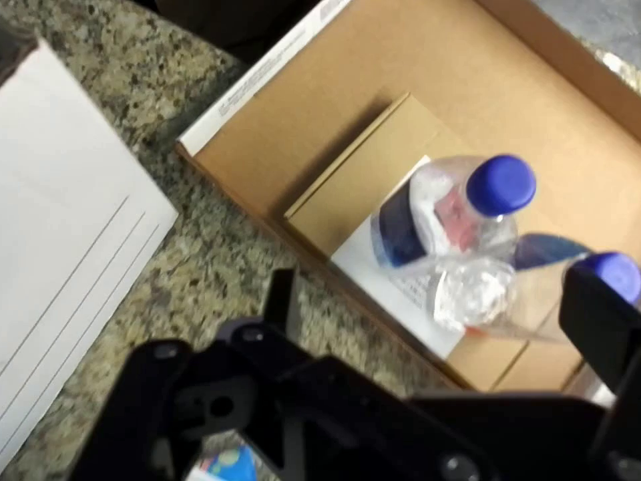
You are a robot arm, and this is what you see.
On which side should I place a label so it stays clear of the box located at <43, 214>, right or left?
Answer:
Right.
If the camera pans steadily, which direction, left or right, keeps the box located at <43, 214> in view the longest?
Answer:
Left.
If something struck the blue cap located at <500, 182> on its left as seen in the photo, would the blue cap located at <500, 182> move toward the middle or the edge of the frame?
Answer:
The edge.
